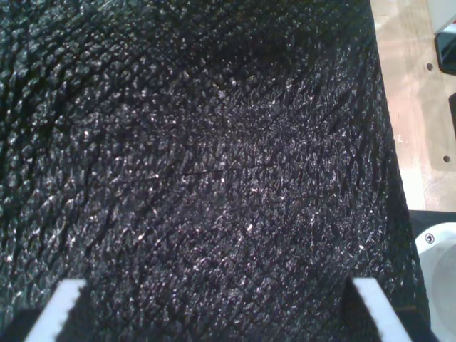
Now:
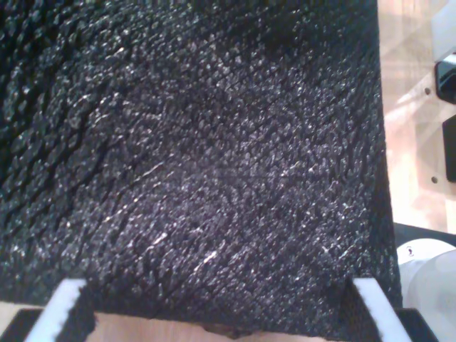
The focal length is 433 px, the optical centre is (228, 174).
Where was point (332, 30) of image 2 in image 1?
[325, 30]
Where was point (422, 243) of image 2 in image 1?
[441, 227]
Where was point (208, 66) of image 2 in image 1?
[203, 93]
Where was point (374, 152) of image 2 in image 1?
[383, 154]
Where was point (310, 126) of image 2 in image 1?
[315, 139]
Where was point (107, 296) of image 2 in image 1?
out of view
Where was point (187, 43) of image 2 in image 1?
[178, 72]
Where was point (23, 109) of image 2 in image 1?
[25, 173]
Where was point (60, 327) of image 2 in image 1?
on the gripper
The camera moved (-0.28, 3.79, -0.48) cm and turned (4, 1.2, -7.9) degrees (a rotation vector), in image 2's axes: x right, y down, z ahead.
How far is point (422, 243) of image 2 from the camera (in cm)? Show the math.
In image 1: (441, 227)
Lens distortion: small
Without the rotation = (441, 227) rotated by (-4, -1.2, 7.9) degrees = (421, 286)
Parallax in y = 286 - 243 = 43 px
Pixels from centre = 286 - 174 = 112 px
Depth = (focal length * move down - pixels from centre * move ahead) / parallax = (433 * 3.79 - 112 * (-0.48)) / 43 = (1641.07 - (-53.76)) / 43 = 1694.83 / 43 = 39.4 cm
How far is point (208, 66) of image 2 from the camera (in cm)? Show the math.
In image 1: (203, 93)
Lens distortion: small
Without the rotation = (203, 93) rotated by (-4, -1.2, 7.9) degrees = (203, 121)
Parallax in y = 121 - 66 = 55 px
Pixels from centre = 121 - 174 = -53 px
Depth = (focal length * move down - pixels from centre * move ahead) / parallax = (433 * 3.79 - (-53) * (-0.48)) / 55 = (1641.07 - 25.44) / 55 = 1615.63 / 55 = 29.4 cm
